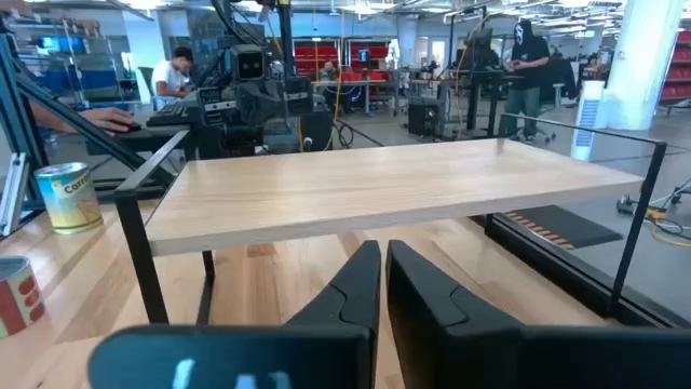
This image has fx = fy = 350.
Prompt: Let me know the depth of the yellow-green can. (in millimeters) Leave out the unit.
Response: 558

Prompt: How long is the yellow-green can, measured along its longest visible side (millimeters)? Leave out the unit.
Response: 117

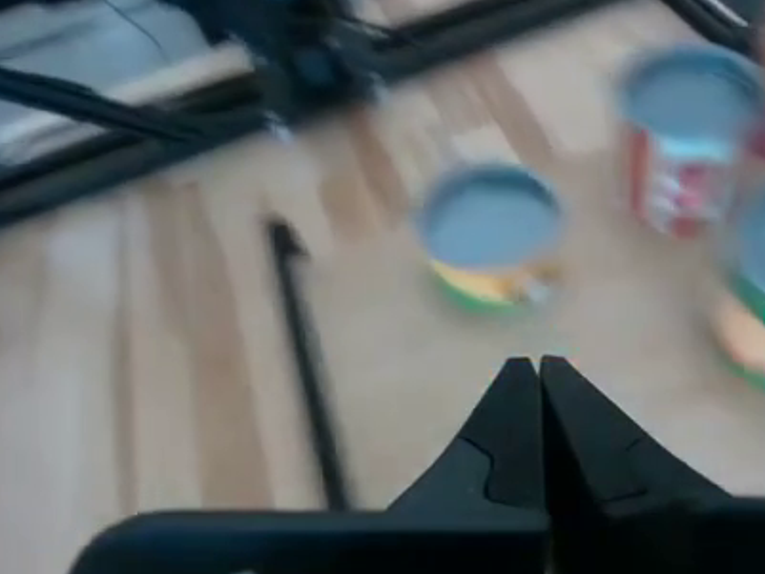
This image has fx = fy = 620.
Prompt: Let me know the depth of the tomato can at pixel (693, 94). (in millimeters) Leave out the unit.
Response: 277

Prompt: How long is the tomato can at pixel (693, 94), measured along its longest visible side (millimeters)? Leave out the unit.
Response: 88

